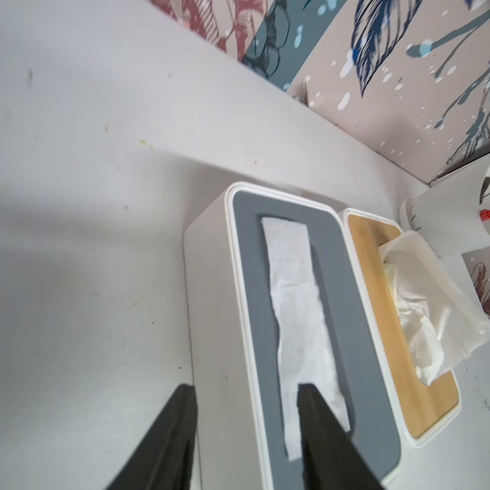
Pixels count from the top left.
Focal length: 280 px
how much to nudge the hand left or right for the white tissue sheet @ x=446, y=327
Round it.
That's 0.15 m right.
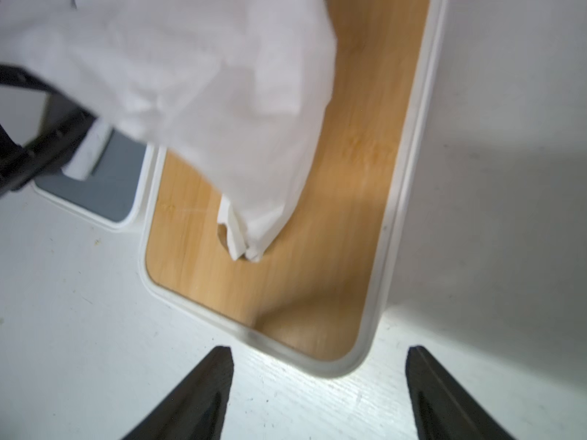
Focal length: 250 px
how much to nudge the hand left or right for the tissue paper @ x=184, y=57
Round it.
That's 0.03 m left.
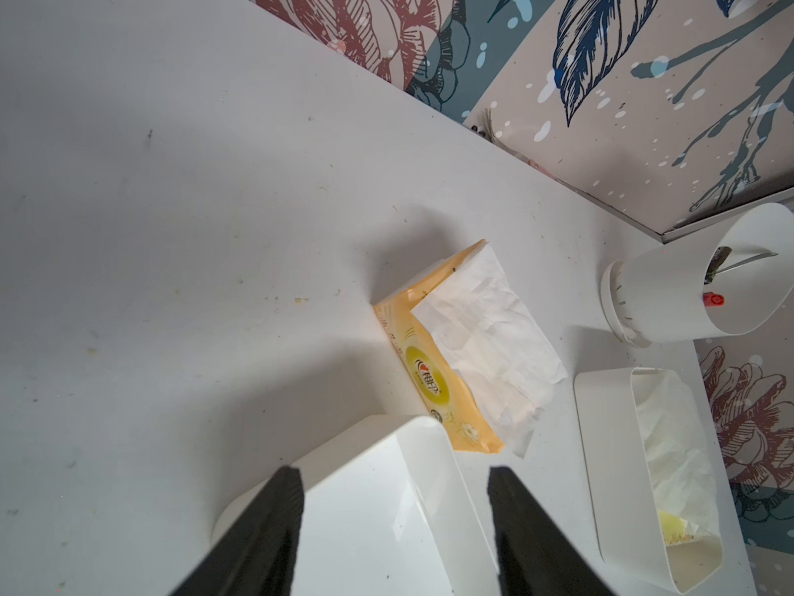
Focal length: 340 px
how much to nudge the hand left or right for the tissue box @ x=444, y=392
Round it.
That's 0.03 m right.
